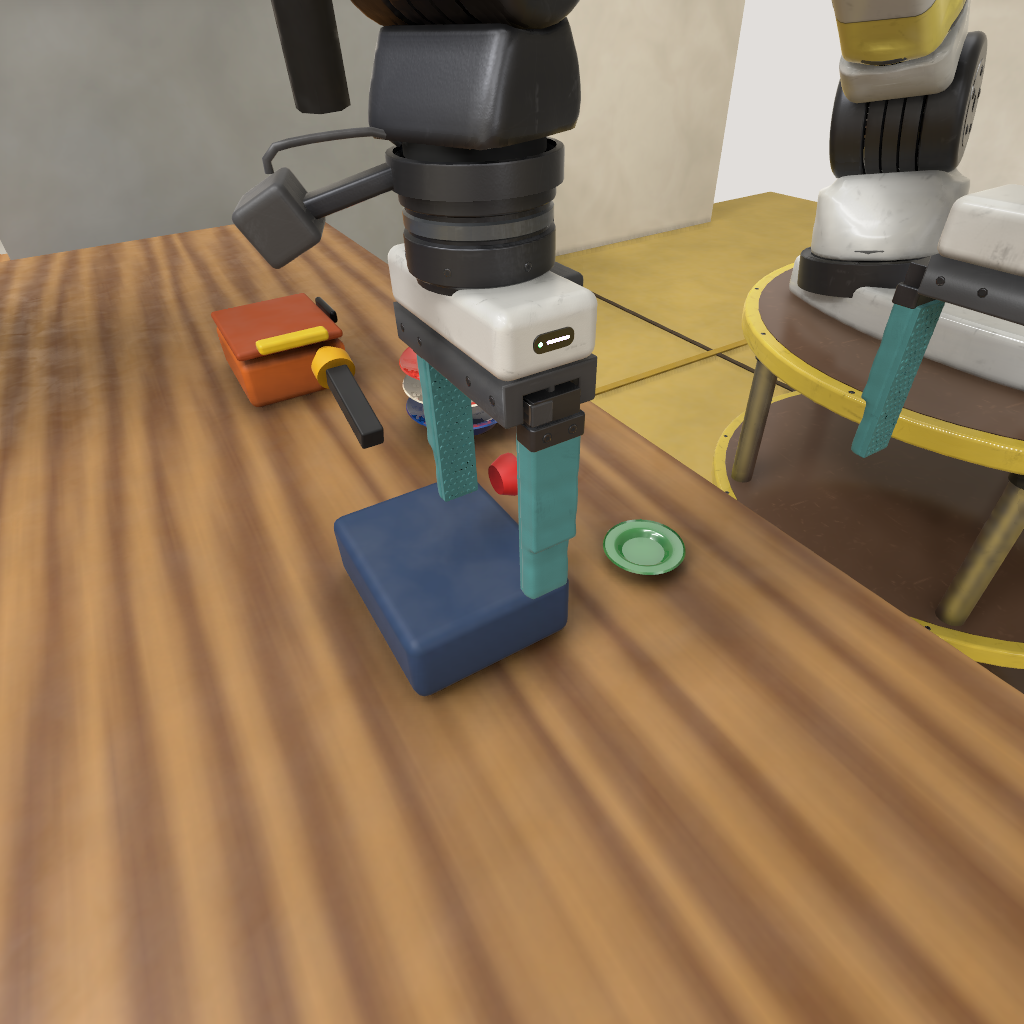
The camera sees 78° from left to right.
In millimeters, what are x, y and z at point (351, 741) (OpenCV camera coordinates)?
(-91, 130, 355)

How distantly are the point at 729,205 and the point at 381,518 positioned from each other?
510.6cm

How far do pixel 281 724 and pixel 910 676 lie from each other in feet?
1.23

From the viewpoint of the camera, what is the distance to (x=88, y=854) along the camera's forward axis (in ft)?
1.02

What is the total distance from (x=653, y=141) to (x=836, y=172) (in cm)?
362.9

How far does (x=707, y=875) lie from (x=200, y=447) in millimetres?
552

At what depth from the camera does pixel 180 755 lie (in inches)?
13.85

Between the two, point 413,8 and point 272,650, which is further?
point 272,650

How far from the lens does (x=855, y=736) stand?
13.71 inches

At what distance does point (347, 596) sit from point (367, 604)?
0.111 feet

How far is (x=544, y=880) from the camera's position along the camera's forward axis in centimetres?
29.6

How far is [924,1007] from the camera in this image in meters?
0.25

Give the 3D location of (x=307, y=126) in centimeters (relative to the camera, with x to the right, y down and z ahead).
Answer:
(-59.3, -111.8, 181.8)

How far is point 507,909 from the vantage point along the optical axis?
287mm

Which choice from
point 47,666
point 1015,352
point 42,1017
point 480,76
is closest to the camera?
point 480,76

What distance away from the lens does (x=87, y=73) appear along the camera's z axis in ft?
5.00

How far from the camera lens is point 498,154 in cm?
22.3

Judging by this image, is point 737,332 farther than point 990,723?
Yes

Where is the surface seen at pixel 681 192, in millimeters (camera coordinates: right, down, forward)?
(1102, -2077, 4075)

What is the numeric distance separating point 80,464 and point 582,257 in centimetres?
364.9

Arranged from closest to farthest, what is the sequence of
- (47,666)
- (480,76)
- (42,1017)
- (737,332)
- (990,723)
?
(480,76), (42,1017), (990,723), (47,666), (737,332)

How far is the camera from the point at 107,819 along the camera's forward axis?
1.066ft

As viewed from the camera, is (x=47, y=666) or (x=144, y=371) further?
(x=144, y=371)
